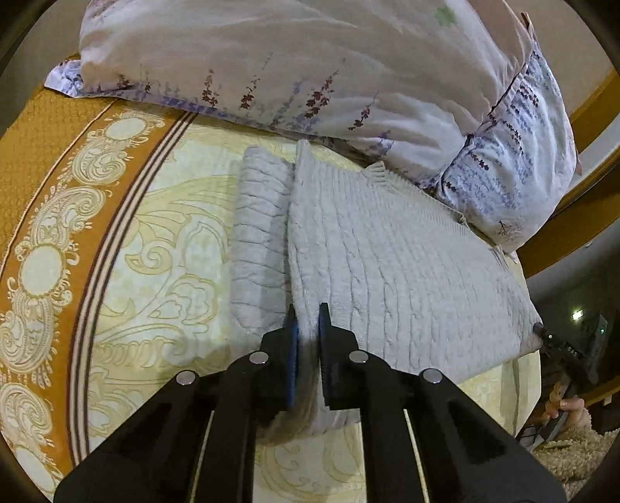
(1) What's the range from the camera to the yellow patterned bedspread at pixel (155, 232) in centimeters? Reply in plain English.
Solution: The estimated depth of the yellow patterned bedspread at pixel (155, 232) from the camera is 13.2 cm.
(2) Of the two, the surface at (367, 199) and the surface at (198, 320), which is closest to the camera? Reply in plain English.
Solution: Checking the surface at (367, 199) against the surface at (198, 320), the one with less depth is the surface at (198, 320).
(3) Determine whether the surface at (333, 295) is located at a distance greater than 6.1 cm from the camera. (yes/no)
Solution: yes
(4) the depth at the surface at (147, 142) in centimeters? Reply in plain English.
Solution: From the viewpoint of this photo, the surface at (147, 142) is 15.8 cm away.
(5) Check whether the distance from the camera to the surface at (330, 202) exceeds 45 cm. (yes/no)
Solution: no
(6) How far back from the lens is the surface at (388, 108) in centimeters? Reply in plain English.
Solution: From the look of it, the surface at (388, 108) is 21.1 cm from the camera.
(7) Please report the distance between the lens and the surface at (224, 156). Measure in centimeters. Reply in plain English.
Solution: The depth of the surface at (224, 156) is 18.8 cm.
